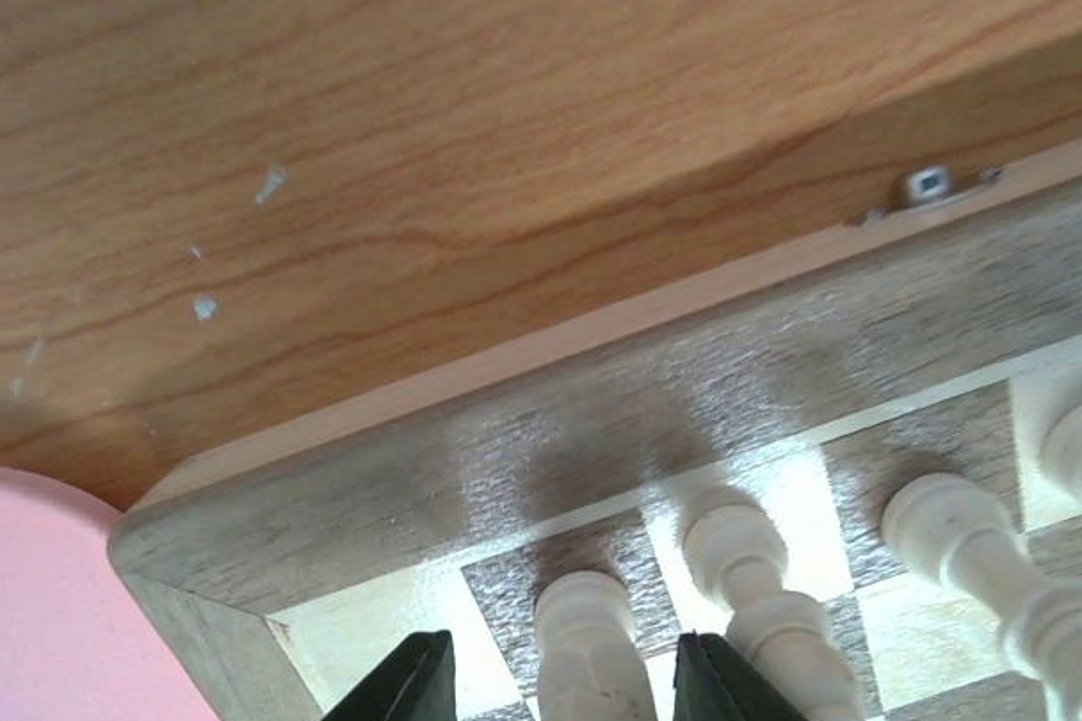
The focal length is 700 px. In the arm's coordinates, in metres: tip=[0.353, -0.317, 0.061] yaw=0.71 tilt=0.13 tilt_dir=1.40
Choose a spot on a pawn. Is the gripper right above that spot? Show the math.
Pawn: pixel (1065, 634)
Going straight down, the gripper lands at: (568, 674)
Gap right in the image ≈ 0.057 m
Gap up in the image ≈ 0.014 m
Image right, in the arm's axes = (cos(yaw), sin(yaw)) = (cos(0.71), sin(0.71)) = (0.758, 0.652)
Image up, in the arm's axes = (-sin(yaw), cos(yaw)) = (-0.652, 0.758)
Move = gap right × image right + gap up × image up = 0.057 × (0.758, 0.652) + 0.014 × (-0.652, 0.758) = (0.034, 0.048) m
Target = tip + move = (0.353, -0.317) + (0.034, 0.048) = (0.387, -0.269) m
Distance to move = √(0.034² + 0.048²) = 0.059 m
Lined up (within 0.02 m)? 0.059 ≥ 0.02, so no
